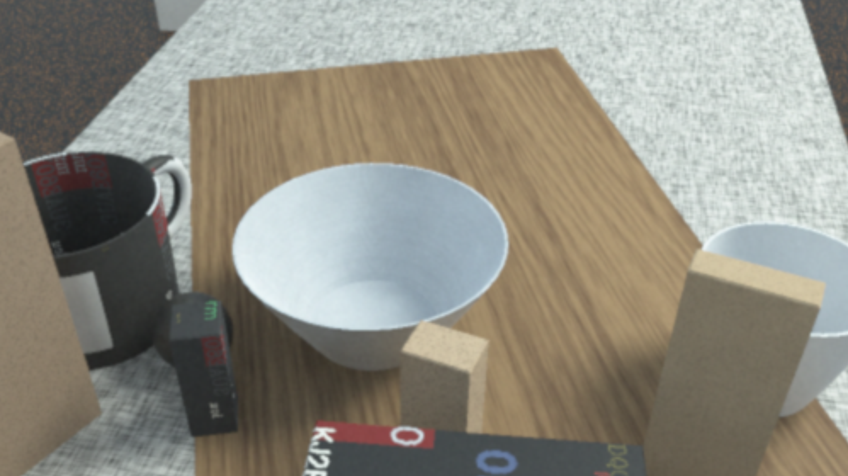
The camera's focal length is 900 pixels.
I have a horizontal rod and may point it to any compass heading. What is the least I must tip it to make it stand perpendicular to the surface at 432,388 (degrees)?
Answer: About 0°
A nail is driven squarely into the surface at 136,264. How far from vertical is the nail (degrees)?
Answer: About 90°
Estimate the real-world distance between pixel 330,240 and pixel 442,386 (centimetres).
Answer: About 15.4 centimeters
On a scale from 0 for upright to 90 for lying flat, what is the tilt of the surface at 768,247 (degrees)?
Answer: About 7°
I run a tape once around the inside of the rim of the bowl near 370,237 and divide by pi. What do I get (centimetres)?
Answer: About 13.2 centimeters
